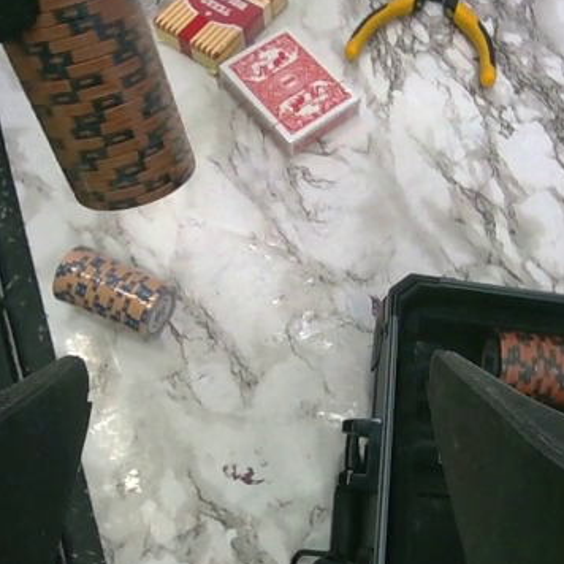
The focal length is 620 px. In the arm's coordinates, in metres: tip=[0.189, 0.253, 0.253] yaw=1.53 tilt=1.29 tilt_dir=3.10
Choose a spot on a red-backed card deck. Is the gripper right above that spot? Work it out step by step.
Red-backed card deck: at (279, 80)
Where the gripper would land: (284, 484)
Error right in the image ≈ 0.001 m
Error up in the image ≈ 0.283 m
Image right, in the arm's axes = (cos(yaw), sin(yaw)) = (cos(1.53), sin(1.53)) = (0.041, 0.999)
Image up, in the arm's axes = (-sin(yaw), cos(yaw)) = (-0.999, 0.041)
Move = error right * image right + error up * image up = 0.001 * (0.041, 0.999) + 0.283 * (-0.999, 0.041) = (-0.283, 0.013) m
New position = tip + move = (0.189, 0.253) + (-0.283, 0.013) = (-0.094, 0.266) m
Distance to move = sqrt((-0.283)^2 + 0.013^2) = 0.283 m
Lined up (within 0.02 m)? 0.283 >= 0.02, so no
